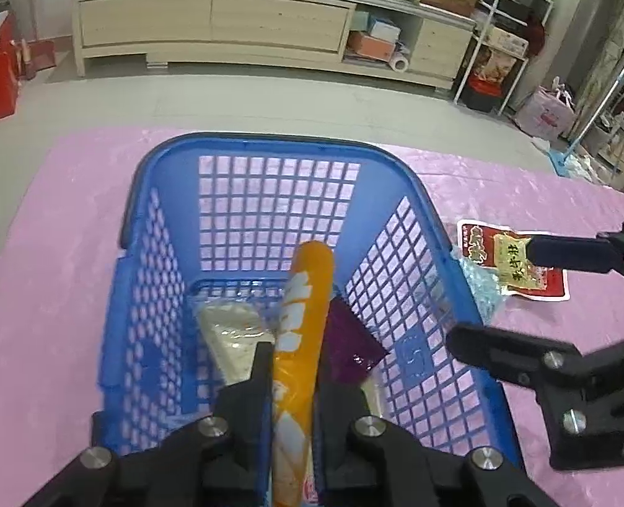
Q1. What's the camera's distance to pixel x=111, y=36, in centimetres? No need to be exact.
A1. 113

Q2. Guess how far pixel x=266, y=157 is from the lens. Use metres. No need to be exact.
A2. 0.23

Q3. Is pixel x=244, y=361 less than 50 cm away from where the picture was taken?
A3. Yes.

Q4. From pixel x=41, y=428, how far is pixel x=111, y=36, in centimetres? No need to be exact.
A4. 145

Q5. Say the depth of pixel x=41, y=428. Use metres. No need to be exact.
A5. 0.19

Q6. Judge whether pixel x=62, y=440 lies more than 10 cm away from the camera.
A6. Yes.

